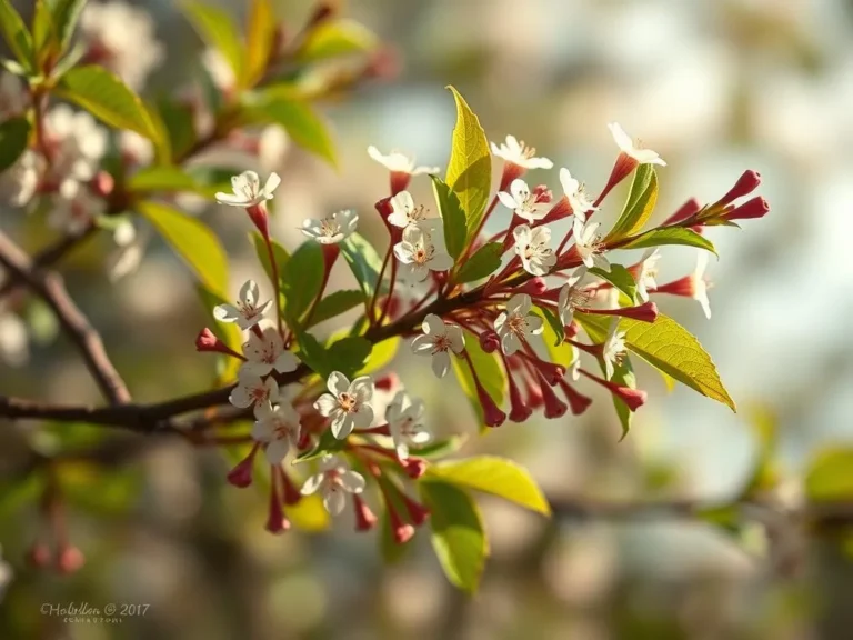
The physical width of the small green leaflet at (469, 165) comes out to one centimetre.
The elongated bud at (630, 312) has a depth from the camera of thirty-four centimetres.
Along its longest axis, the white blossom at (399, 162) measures two centimetres.
